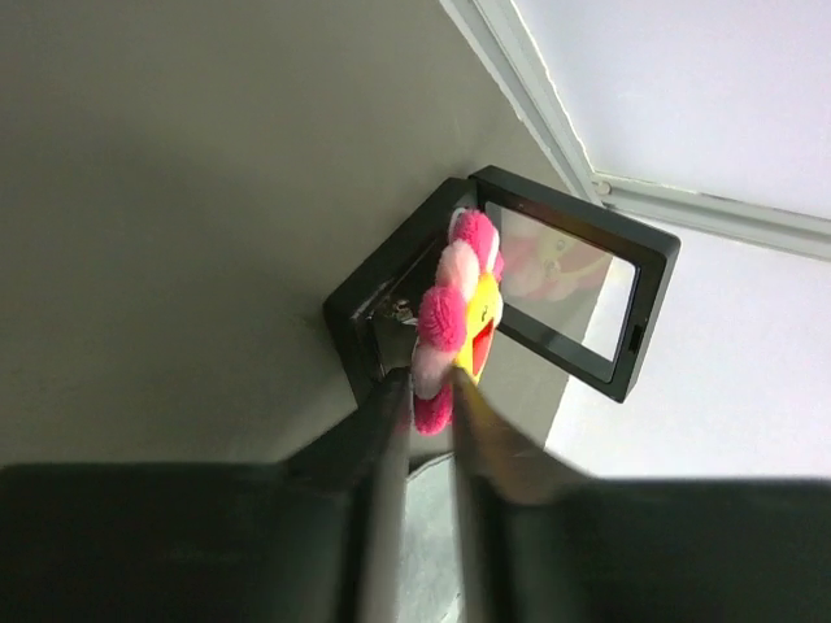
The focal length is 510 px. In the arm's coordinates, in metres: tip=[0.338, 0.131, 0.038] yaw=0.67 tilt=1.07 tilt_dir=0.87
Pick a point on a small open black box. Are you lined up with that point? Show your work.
Small open black box: at (656, 299)
Where the gripper would land, going straight down: (367, 353)
Error right in the picture: about 0.033 m
Error up in the picture: about 0.027 m
Picture right, in the arm's axes = (cos(yaw), sin(yaw)) = (cos(0.67), sin(0.67)) = (0.784, 0.621)
Picture up, in the arm's axes = (-sin(yaw), cos(yaw)) = (-0.621, 0.784)
Move = error right * picture right + error up * picture up = 0.033 * (0.784, 0.621) + 0.027 * (-0.621, 0.784) = (0.009, 0.042) m
New position = tip + move = (0.338, 0.131) + (0.009, 0.042) = (0.347, 0.173) m
Length of the move = sqrt(0.009^2 + 0.042^2) = 0.043 m
Lined up (within 0.02 m)? 0.043 >= 0.02, so no
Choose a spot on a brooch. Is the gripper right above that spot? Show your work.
Brooch: at (455, 313)
Where the gripper would land, going straight down: (367, 353)
Error right in the picture: about 0.001 m
Error up in the picture: about 0.027 m
Picture right, in the arm's axes = (cos(yaw), sin(yaw)) = (cos(0.67), sin(0.67)) = (0.784, 0.621)
Picture up, in the arm's axes = (-sin(yaw), cos(yaw)) = (-0.621, 0.784)
Move = error right * picture right + error up * picture up = 0.001 * (0.784, 0.621) + 0.027 * (-0.621, 0.784) = (-0.016, 0.022) m
New position = tip + move = (0.338, 0.131) + (-0.016, 0.022) = (0.322, 0.153) m
Length of the move = sqrt((-0.016)^2 + 0.022^2) = 0.027 m
Lined up (within 0.02 m)? 0.027 >= 0.02, so no
